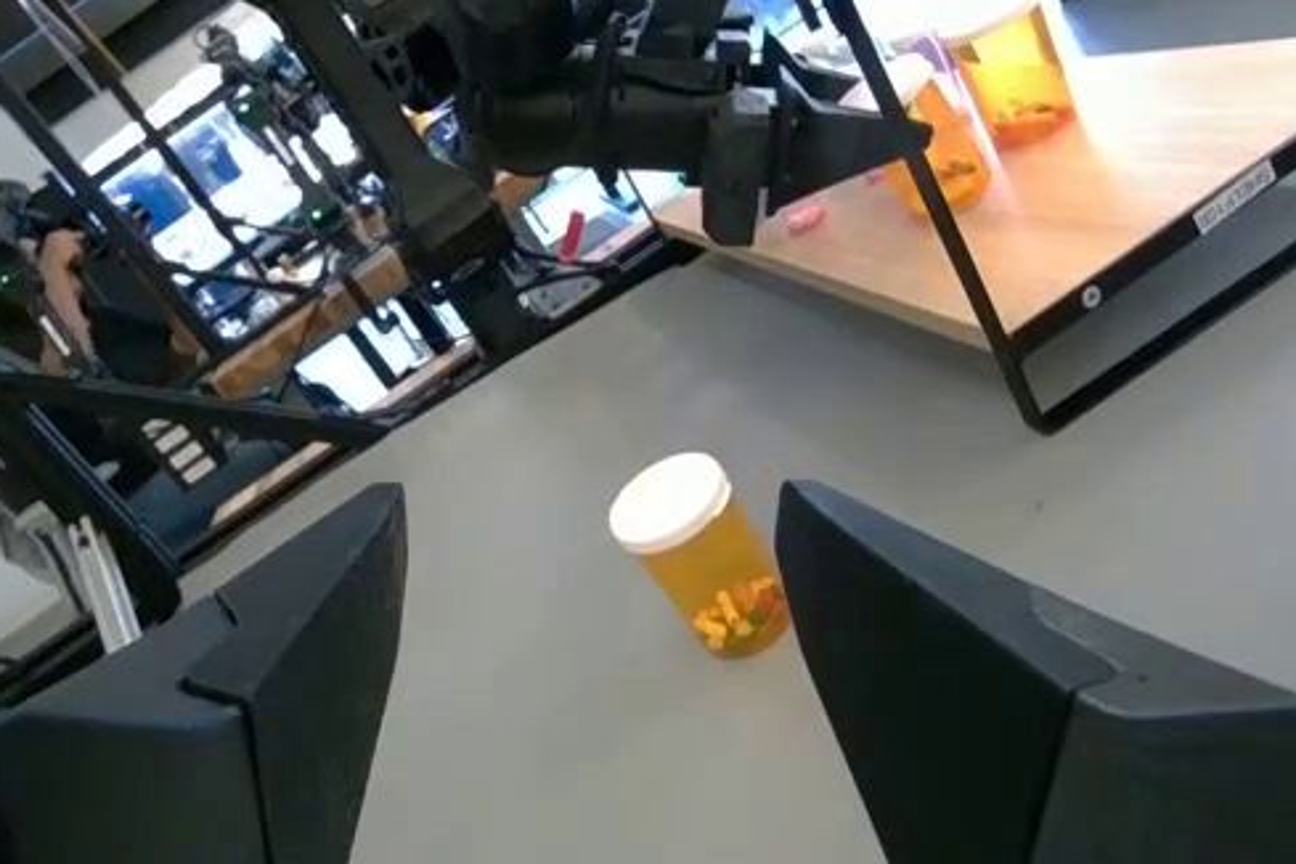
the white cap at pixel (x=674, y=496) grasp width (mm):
45
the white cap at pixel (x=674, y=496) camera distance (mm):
312
